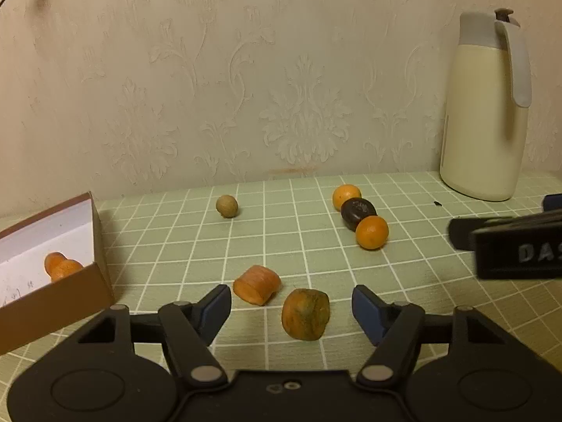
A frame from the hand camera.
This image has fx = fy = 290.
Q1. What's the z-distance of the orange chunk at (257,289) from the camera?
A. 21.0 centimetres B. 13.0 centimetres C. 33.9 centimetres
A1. A

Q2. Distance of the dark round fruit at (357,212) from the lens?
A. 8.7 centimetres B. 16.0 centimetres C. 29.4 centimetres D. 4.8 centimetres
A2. C

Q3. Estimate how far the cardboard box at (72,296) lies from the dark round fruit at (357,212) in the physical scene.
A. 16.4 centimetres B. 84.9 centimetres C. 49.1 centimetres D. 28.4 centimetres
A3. D

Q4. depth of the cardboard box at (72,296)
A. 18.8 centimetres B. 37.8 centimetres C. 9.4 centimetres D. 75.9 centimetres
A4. A

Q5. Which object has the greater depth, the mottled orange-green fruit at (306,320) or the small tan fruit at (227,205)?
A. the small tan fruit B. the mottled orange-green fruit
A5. A

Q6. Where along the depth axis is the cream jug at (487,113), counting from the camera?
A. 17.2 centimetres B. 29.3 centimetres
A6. B

